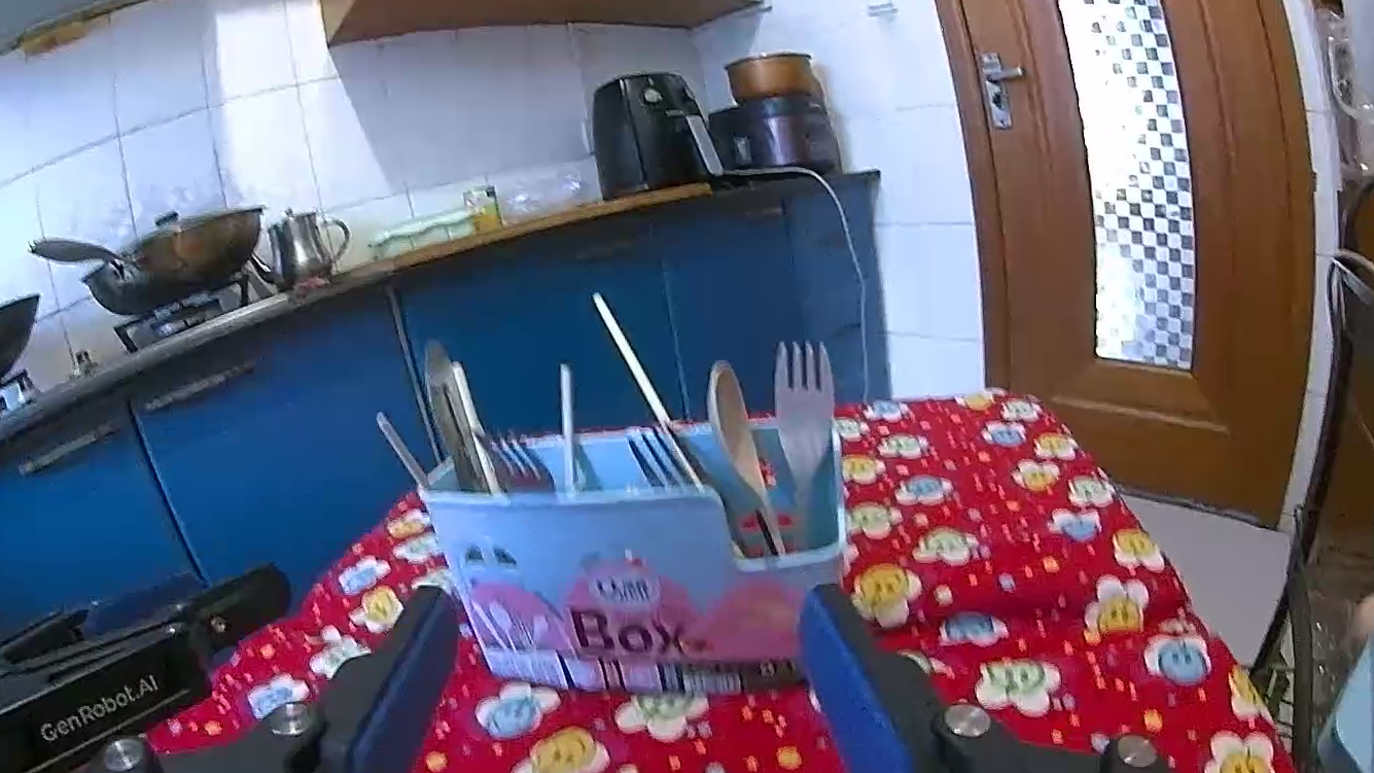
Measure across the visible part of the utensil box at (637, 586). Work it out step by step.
Real size ≈ 12.7 cm
Endpoints: (628, 430), (644, 691)
Apparent size = √((644 − 628)² + (691 − 430)²) = 261 px
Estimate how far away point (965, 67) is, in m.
1.122
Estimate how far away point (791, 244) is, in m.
1.284
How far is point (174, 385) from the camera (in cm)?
61.5
